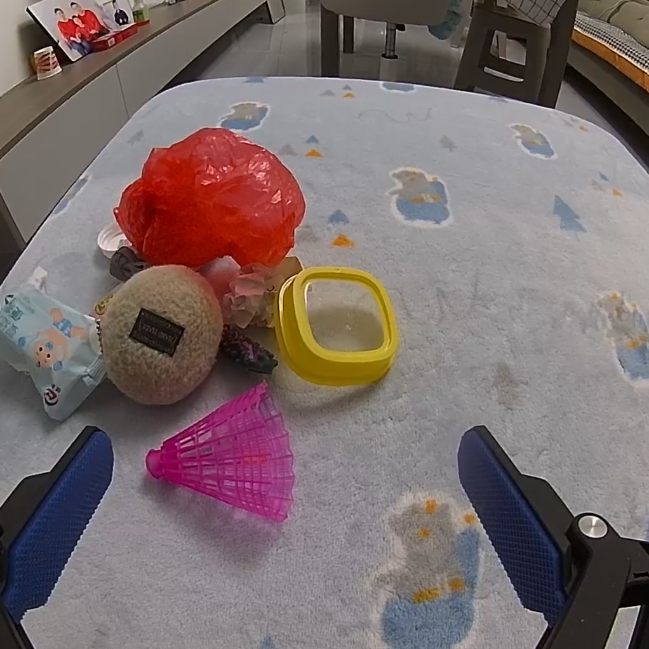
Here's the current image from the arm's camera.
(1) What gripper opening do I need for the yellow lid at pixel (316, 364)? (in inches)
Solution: 2.7 inches
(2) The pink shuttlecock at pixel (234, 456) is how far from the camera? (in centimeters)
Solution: 20.3 centimeters
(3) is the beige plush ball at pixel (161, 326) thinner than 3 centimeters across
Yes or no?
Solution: No
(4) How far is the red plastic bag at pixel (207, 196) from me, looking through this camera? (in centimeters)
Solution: 21.4 centimeters
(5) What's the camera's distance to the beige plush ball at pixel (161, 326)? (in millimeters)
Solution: 209 millimeters
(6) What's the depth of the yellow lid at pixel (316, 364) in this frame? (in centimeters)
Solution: 22.0 centimeters
